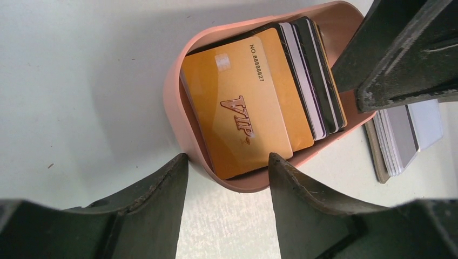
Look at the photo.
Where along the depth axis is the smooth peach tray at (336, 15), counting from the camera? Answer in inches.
8
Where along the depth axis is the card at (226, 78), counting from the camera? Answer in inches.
6
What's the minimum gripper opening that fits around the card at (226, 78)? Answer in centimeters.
6
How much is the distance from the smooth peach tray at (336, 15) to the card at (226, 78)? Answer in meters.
0.12
